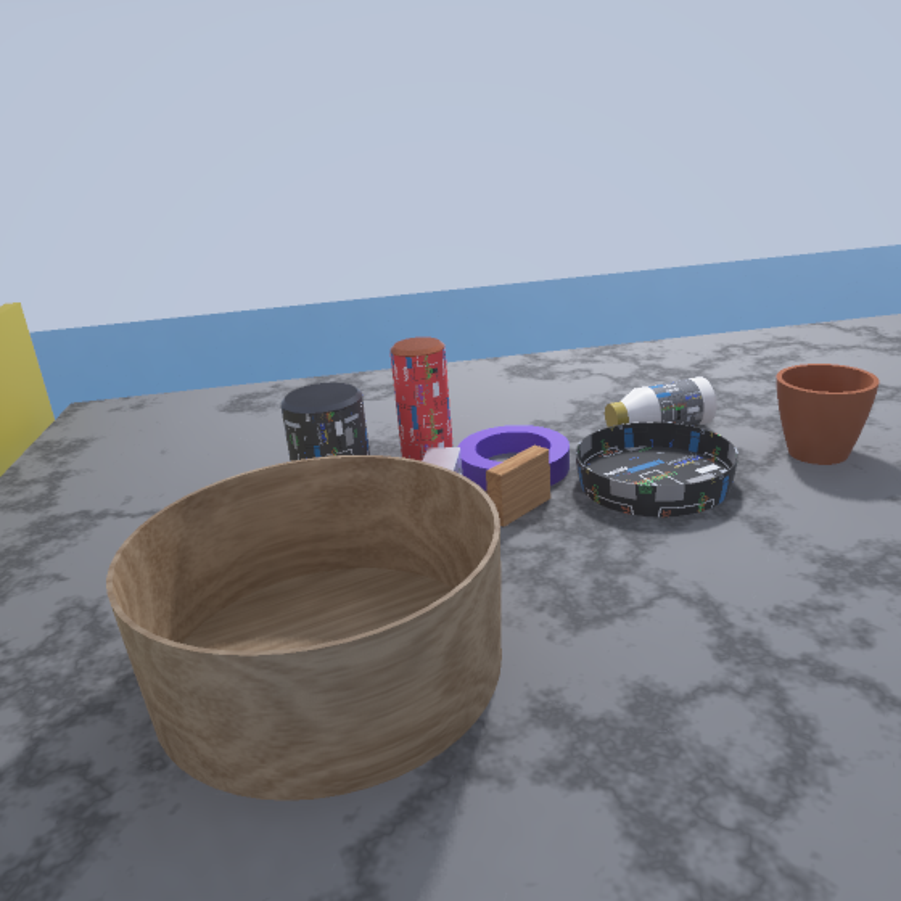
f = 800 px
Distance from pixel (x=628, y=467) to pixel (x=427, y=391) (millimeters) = 208
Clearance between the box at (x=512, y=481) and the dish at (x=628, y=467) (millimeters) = 29
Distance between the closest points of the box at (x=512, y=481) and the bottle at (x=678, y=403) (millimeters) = 138
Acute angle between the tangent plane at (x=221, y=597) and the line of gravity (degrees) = 4
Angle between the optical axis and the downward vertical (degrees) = 66
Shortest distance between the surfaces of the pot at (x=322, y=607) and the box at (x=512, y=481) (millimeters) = 96
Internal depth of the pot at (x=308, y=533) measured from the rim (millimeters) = 97
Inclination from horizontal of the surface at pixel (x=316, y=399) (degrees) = 1
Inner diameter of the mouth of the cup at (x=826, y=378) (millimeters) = 79
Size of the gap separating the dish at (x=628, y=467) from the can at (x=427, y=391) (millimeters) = 125
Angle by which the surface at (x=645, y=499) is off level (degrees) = 83
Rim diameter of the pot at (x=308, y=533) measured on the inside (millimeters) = 235
